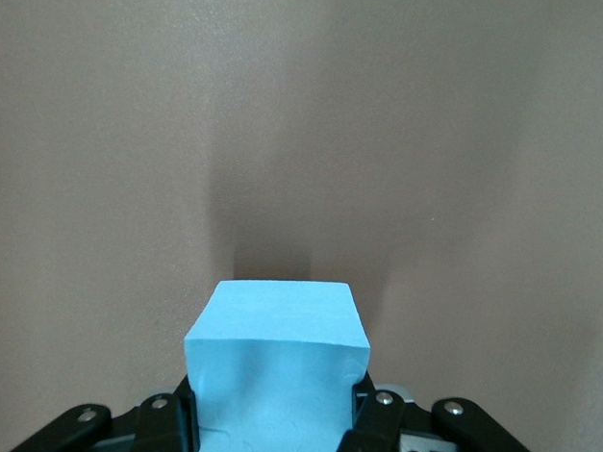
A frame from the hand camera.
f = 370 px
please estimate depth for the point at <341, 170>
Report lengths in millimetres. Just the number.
181
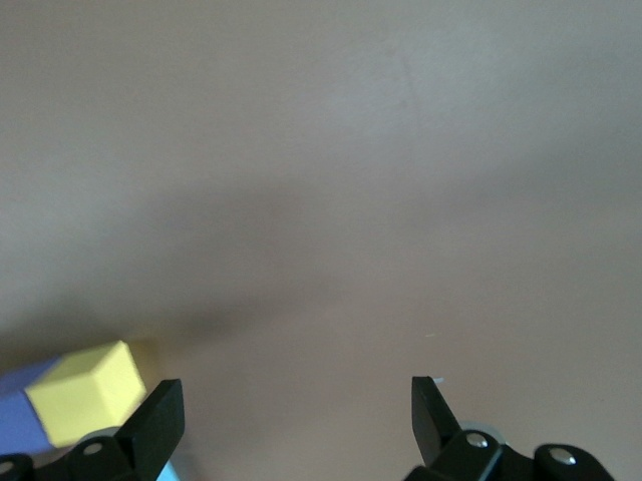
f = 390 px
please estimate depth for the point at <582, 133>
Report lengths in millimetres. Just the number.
375
